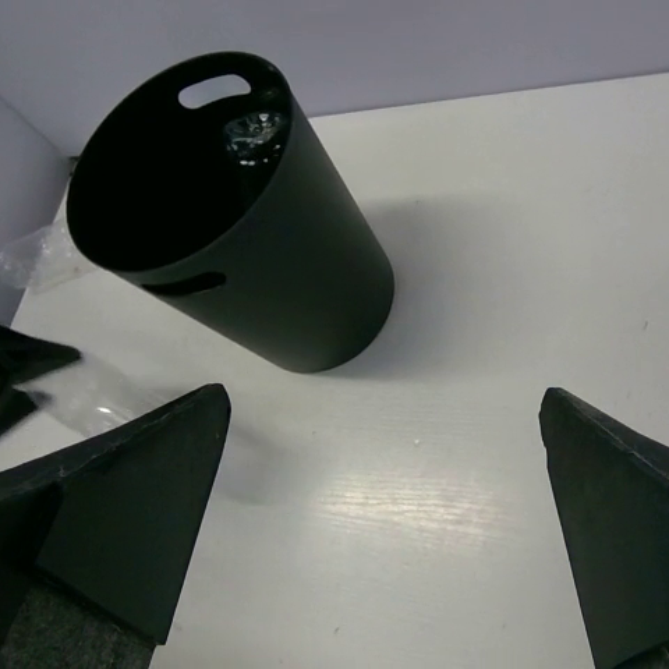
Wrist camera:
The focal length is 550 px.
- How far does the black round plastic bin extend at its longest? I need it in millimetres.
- 290mm
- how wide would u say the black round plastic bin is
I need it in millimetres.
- 174mm
